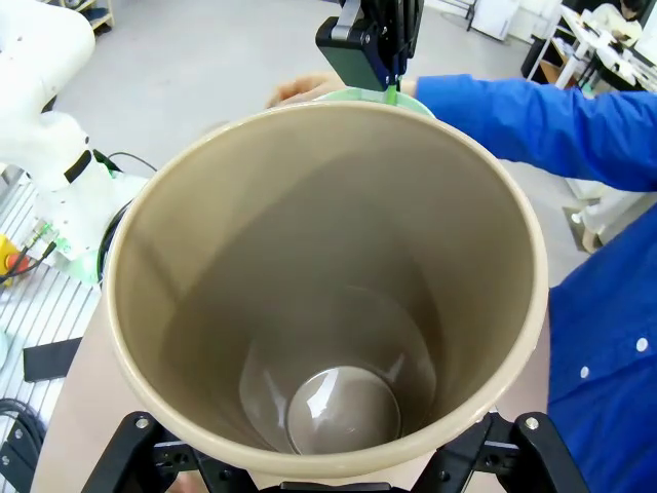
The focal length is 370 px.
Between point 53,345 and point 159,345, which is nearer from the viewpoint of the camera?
point 159,345

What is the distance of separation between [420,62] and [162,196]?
2772 mm

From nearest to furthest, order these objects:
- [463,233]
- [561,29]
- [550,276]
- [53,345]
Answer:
[463,233] < [53,345] < [550,276] < [561,29]

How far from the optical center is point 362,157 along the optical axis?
120 millimetres

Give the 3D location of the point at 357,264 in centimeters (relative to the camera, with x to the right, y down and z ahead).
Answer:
(1.0, 0.4, 14.9)

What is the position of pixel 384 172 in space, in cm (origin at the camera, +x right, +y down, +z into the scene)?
(1.7, -2.8, 12.1)

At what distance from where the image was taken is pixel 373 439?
6.47 inches

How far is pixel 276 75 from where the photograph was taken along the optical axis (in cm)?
209.0

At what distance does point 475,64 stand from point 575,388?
113.46 inches

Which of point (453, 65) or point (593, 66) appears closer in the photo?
point (593, 66)

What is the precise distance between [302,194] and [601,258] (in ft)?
1.54

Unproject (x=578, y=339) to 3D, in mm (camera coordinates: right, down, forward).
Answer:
(319, 110, 403)

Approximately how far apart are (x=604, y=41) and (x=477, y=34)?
1.41 m

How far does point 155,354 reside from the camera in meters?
0.09

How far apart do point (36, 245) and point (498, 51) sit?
3.52 meters

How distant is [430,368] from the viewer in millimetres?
151

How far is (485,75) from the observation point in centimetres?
248.2

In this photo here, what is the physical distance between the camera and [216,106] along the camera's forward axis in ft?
6.19

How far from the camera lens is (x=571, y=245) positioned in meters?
1.73

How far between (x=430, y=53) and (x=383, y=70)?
2.80 m

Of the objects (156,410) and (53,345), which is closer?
(156,410)

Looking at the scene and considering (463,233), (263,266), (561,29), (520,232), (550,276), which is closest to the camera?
(520,232)

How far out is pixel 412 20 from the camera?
8.34 inches
